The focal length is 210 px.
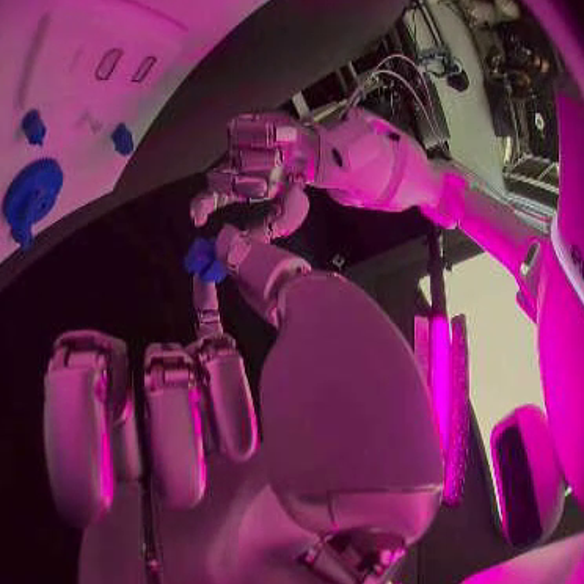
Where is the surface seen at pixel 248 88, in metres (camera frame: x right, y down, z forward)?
(-0.062, -0.284, 0.303)

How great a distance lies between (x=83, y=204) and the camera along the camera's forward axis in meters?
0.191

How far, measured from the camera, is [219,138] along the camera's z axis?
449 mm

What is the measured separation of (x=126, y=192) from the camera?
0.293 metres

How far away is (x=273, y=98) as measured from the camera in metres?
0.425

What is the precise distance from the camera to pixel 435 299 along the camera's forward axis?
513mm

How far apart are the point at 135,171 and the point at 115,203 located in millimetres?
75

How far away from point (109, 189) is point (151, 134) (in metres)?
0.097

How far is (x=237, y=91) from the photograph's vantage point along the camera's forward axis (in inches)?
11.35

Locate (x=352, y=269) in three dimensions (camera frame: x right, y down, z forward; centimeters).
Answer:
(78.8, -24.4, 272.8)

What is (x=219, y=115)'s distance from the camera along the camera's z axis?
0.329 meters

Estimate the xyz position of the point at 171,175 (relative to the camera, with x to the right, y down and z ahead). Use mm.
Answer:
(-276, -234, 427)

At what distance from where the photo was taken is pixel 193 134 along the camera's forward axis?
1.061 ft

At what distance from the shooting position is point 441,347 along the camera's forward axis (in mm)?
470
